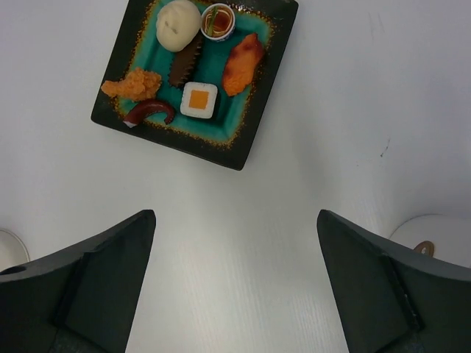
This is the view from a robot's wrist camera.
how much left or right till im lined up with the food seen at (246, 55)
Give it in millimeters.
Best guess: 11 millimeters right.
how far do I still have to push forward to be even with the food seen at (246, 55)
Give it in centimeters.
Roughly 23.6 centimeters ahead of the tips.
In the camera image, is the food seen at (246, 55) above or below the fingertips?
The food seen at (246, 55) appears above the fingertips in the camera image.
